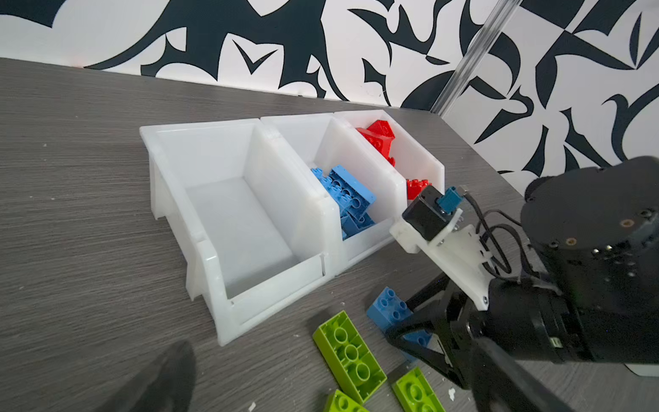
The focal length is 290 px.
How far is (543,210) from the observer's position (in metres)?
0.16

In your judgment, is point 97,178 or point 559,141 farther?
point 559,141

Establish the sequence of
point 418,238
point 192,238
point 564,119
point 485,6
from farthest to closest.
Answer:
point 485,6, point 564,119, point 418,238, point 192,238

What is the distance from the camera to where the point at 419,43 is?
699 mm

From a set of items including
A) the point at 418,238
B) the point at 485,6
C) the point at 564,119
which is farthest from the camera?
the point at 485,6

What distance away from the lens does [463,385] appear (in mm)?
239

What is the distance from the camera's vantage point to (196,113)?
415mm

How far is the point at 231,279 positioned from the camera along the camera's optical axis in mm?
275

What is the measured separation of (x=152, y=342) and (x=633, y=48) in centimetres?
90.9

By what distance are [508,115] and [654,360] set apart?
71.7 cm

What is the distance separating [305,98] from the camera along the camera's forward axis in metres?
0.60

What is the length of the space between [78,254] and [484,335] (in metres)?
0.33

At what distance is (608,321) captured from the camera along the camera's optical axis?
0.569 ft

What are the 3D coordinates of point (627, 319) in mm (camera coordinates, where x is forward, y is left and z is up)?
(167, -172, -61)

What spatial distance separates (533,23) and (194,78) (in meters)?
0.79

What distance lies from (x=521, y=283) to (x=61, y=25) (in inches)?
24.06

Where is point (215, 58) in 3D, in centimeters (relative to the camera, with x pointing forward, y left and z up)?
(50.2, 20.4, 24.8)

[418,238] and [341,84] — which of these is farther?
[341,84]

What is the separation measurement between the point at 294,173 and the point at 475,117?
0.72 meters

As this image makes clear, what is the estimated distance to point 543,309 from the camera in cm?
19.7

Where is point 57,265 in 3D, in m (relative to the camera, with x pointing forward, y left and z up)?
(0.231, 0.219, -0.045)

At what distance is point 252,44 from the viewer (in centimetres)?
51.6

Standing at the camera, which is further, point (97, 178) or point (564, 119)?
point (564, 119)
